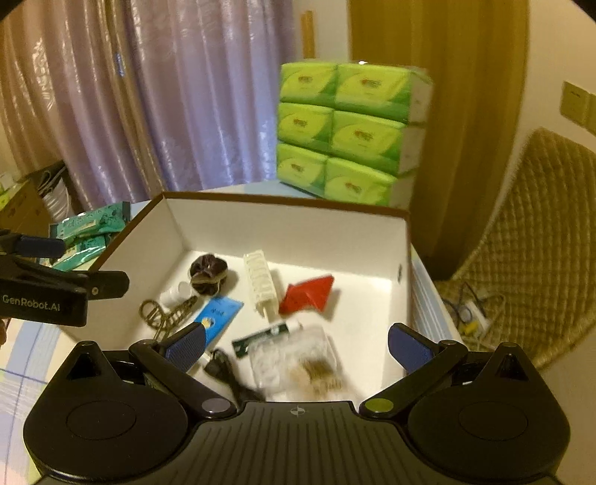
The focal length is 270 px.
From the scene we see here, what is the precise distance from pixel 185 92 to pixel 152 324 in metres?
1.214

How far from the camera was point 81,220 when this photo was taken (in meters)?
0.470

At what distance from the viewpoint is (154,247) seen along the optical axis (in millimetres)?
365

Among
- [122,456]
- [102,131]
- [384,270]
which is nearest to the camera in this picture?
[122,456]

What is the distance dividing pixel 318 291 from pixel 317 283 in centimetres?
1.1

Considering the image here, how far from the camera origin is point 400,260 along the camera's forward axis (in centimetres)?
29.3

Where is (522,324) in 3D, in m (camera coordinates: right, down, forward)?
(0.573, 0.169, 0.524)

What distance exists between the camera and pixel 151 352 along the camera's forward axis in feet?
0.254

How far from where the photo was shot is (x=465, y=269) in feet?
2.489

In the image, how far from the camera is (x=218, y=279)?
34.8 cm

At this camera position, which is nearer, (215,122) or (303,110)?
(303,110)

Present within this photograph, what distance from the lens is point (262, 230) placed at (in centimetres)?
36.1

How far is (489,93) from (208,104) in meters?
1.160

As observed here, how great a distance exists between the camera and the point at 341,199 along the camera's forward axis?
18.17 inches

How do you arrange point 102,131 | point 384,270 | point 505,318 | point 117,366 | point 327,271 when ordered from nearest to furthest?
1. point 117,366
2. point 384,270
3. point 327,271
4. point 505,318
5. point 102,131

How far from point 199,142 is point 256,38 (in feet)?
1.972

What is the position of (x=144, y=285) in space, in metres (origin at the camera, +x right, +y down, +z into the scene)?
(-0.217, 0.039, 0.351)

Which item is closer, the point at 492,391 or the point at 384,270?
the point at 492,391

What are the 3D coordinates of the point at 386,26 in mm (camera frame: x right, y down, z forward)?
(166, -435, 370)

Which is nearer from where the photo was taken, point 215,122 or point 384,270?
point 384,270

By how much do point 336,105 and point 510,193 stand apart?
516mm

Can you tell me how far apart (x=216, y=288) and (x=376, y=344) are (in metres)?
0.211

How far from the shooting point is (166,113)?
1.107 metres
